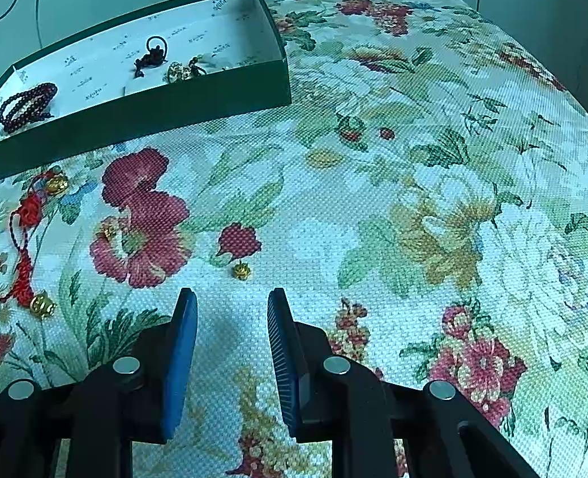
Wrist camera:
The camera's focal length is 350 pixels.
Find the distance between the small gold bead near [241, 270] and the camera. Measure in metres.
0.156 m

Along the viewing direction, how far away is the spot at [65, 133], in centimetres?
19.9 cm

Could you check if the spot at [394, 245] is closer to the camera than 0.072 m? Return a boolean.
false

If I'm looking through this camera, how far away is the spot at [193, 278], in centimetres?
15.7 cm

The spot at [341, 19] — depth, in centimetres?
30.4 cm

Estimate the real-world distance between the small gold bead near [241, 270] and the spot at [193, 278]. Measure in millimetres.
23 mm

